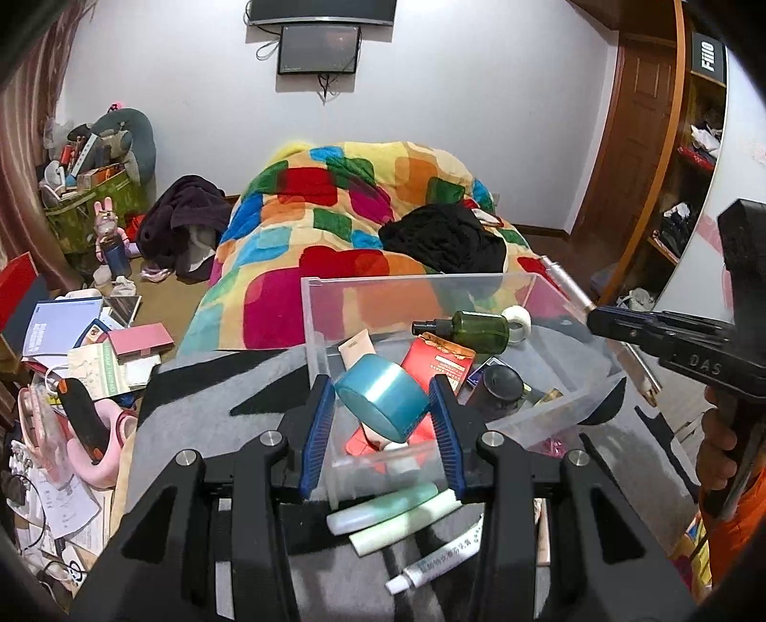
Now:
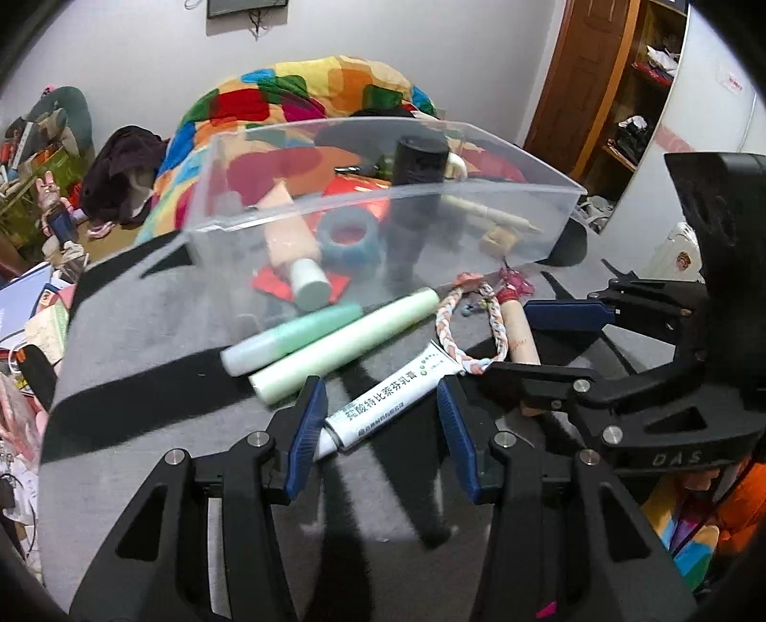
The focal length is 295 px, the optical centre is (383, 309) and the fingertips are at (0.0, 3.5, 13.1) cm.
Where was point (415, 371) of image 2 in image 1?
[470, 539]
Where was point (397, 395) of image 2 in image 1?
[455, 557]
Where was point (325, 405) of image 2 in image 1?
[404, 559]
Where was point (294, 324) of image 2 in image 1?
[386, 499]
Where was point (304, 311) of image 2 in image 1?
[393, 487]
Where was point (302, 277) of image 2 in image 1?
[403, 468]
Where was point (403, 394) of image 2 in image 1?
[460, 556]
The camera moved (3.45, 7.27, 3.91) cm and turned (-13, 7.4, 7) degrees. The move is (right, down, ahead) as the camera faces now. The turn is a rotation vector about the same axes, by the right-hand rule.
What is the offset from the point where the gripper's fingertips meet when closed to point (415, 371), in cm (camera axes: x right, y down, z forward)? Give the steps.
Same point in image 1: (470, 539)
Lens distortion: too large to triangulate
Depth ≈ 13.0 cm
Right of the camera = (x − centre x) × depth / focal length = (415 − 383) × 13.0 / 295 = 1.4 cm
Down from the camera = (y − centre y) × depth / focal length = (371 − 309) × 13.0 / 295 = 2.7 cm
Offset = (right, down, depth) − fingertips = (1.4, 2.7, 13.0) − (0.0, 3.5, 13.1) = (1.4, -0.8, -0.1) cm
If I closed now, would that point be between the fingertips? yes
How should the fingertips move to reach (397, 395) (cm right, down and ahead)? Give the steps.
Same point in image 1: (455, 557)
Lens distortion: too large to triangulate
Depth ≈ 12.0 cm
Right of the camera = (x − centre x) × depth / focal length = (397 − 383) × 12.0 / 295 = 0.6 cm
Down from the camera = (y − centre y) × depth / focal length = (395 − 309) × 12.0 / 295 = 3.5 cm
Offset = (right, down, depth) − fingertips = (0.6, 3.5, 12.0) − (0.0, 3.5, 13.1) = (0.6, 0.0, -1.1) cm
If I closed now, would that point be between the fingertips? yes
